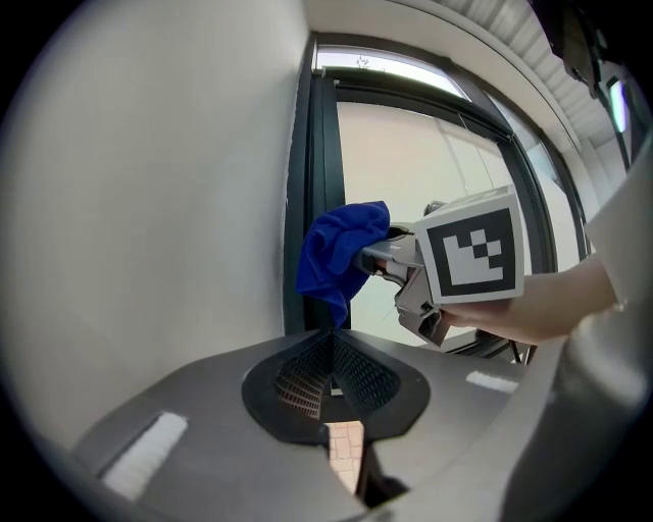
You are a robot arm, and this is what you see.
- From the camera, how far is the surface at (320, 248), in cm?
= 16.7
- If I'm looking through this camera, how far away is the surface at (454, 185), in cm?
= 34.6
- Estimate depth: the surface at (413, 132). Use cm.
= 36.5
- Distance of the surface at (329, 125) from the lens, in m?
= 0.256
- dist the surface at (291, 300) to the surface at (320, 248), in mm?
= 93
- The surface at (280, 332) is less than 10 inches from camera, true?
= Yes.
